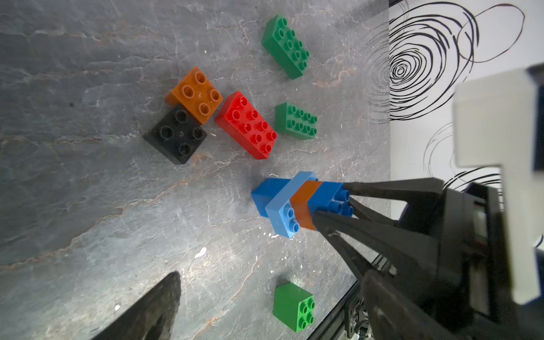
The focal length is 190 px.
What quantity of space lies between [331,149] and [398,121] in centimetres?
45.0

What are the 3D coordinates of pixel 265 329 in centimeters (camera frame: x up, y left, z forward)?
(-18.2, 0.5, 23.5)

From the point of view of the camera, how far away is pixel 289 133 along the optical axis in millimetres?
252

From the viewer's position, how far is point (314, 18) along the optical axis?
0.31m

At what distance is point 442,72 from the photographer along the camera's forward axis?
0.56 meters

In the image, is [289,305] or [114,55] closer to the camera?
[114,55]

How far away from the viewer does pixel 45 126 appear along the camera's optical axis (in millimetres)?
111

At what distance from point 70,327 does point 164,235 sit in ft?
0.23

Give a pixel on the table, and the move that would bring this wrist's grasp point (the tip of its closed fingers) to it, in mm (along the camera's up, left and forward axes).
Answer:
[88, 206], offset (30, 119, 28)

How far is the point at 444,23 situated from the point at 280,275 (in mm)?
768

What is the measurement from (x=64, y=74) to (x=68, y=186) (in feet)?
0.21

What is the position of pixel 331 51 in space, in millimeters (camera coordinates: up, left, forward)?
(205, -112, 345)

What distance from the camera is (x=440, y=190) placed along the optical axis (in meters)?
0.13

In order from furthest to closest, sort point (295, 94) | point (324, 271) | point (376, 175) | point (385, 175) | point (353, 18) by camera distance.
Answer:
1. point (385, 175)
2. point (376, 175)
3. point (353, 18)
4. point (324, 271)
5. point (295, 94)

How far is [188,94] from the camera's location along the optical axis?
0.485 feet

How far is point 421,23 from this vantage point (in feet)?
1.89

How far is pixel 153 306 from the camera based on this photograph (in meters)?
0.07

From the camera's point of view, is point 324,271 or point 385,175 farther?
point 385,175
